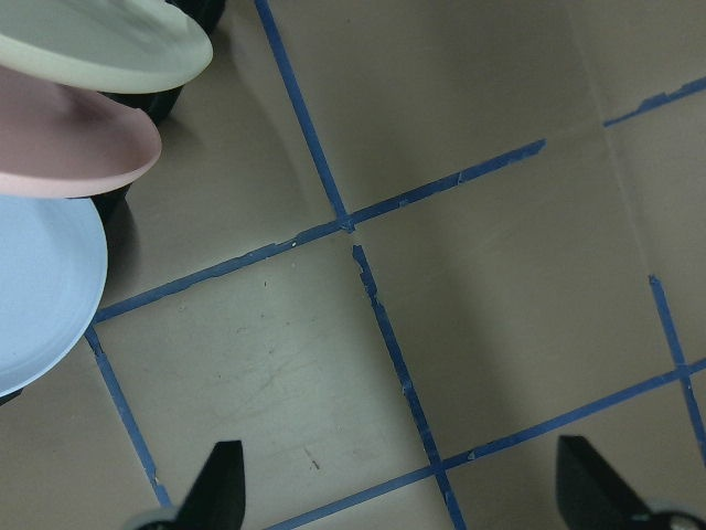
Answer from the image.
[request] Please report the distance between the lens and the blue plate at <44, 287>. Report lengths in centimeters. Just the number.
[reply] 42.3
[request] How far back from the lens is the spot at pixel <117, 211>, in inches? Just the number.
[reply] 16.8
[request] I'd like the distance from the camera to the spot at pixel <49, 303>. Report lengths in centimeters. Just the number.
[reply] 42.3
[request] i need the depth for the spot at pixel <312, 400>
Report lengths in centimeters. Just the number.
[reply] 45.5
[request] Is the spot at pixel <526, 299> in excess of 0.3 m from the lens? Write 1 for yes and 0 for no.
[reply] 1
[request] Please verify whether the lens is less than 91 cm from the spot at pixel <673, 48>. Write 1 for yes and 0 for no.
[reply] 1
